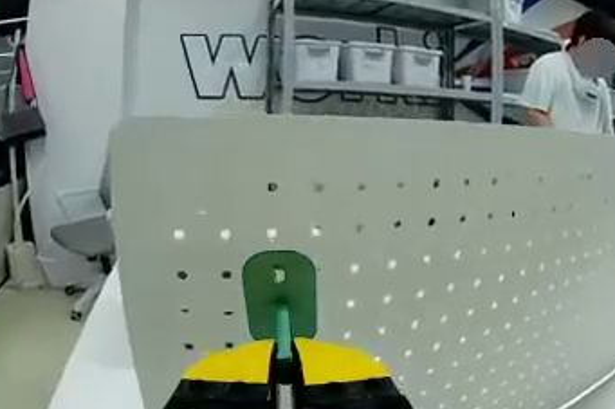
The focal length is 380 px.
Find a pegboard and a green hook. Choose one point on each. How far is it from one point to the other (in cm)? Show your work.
Pegboard: pixel (448, 244), depth: about 23.5 cm
Green hook: pixel (276, 296), depth: about 12.3 cm
Offset across the image: about 11.6 cm
Depth offset = 23.5 - 12.3 = 11.2 cm
Total distance = sqrt(offset across the image^2 + depth offset^2) = sqrt(11.6^2 + 11.2^2) = 16.1 cm
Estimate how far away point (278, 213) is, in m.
0.211
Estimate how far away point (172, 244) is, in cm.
20.4
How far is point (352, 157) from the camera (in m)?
0.214
